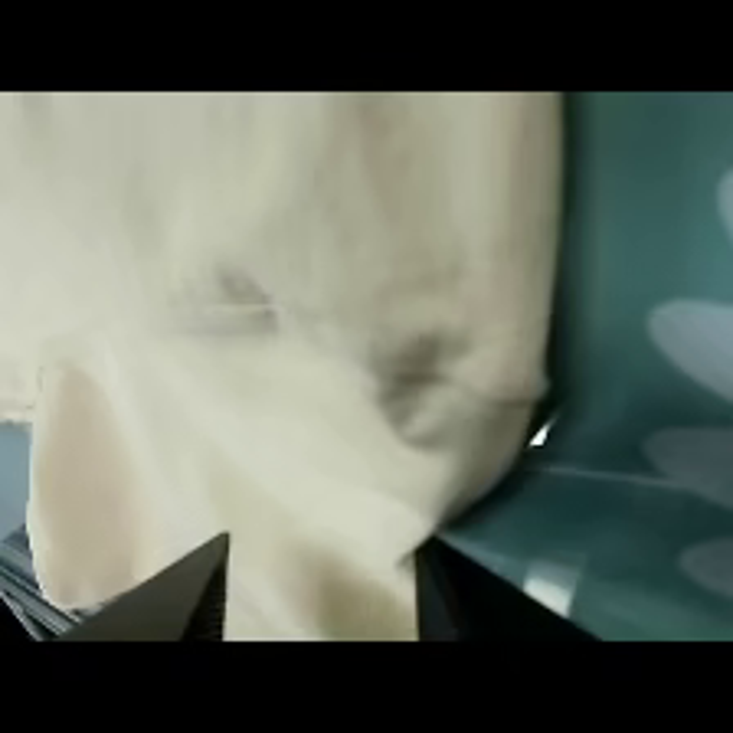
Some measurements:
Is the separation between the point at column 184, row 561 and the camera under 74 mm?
No.

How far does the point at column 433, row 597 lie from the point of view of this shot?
I'd estimate 177 mm.

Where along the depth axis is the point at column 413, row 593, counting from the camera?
194 mm from the camera.

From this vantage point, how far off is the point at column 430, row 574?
The point at column 430, row 574 sits about 177 mm away.

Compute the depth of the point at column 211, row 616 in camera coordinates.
Looks like 172 mm.

